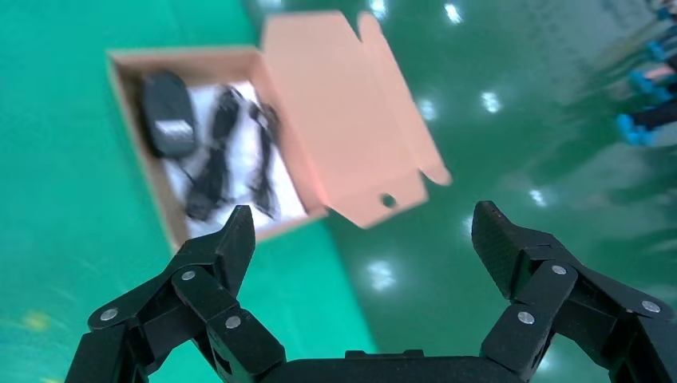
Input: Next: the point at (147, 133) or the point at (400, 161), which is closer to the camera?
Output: point at (147, 133)
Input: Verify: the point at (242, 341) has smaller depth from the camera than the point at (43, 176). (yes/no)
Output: yes
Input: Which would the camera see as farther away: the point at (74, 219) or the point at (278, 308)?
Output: point at (278, 308)
